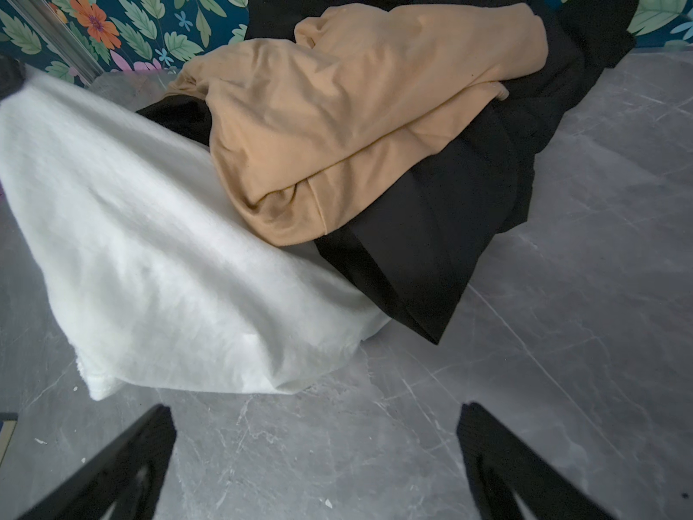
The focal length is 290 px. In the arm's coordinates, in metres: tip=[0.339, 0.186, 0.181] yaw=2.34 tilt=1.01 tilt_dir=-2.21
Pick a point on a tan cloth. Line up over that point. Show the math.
Tan cloth: at (352, 112)
Going straight down, the gripper lands at: (362, 422)
Offset right in the image ≈ 0.025 m (measured in the arm's xy plane; from this camera angle, the point appears left of the landing spot)
Offset up in the image ≈ 0.168 m
Image right, in the arm's axes = (cos(yaw), sin(yaw)) = (cos(2.34), sin(2.34)) = (-0.696, 0.718)
Image up, in the arm's axes = (-sin(yaw), cos(yaw)) = (-0.718, -0.696)
Move = offset right × image right + offset up × image up = 0.025 × (-0.696, 0.718) + 0.168 × (-0.718, -0.696) = (-0.138, -0.099) m
Goal = tip + move = (0.339, 0.186) + (-0.138, -0.099) = (0.201, 0.087) m
Length of the move = √((-0.138)² + (-0.099)²) = 0.170 m
Already lined up (within 0.02 m)? 0.170 ≥ 0.02, so no
